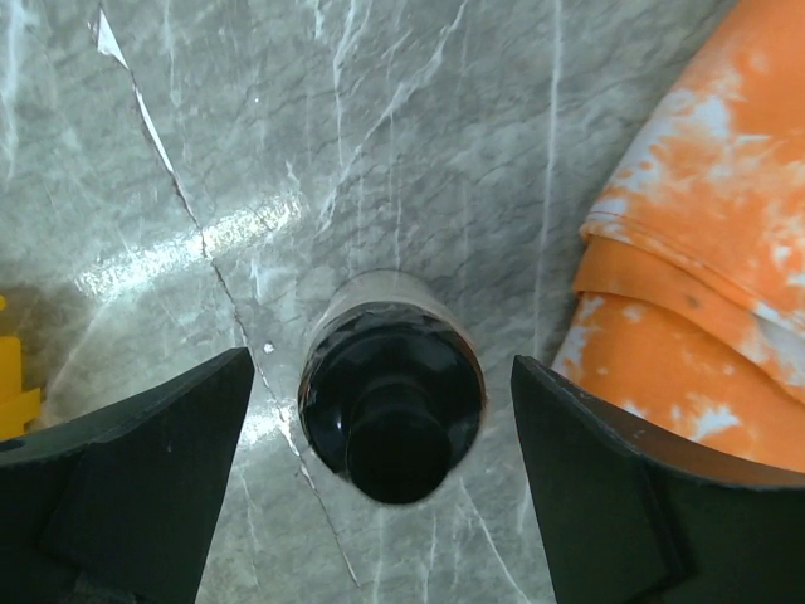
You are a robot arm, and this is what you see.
* **L/R offset from the fingertips to the orange cloth at (x=686, y=336):** 0.131 metres right
* **the dark round cap depth (from camera):** 0.111 metres
* **forward gap from the jaw tips along the gripper's axis to the orange cloth at (x=686, y=336):** 0.046 metres
* **the dark round cap horizontal offset from tool tip:** 0.006 metres right
* **the small bottle offset from gripper (L/R):** 0.004 metres right
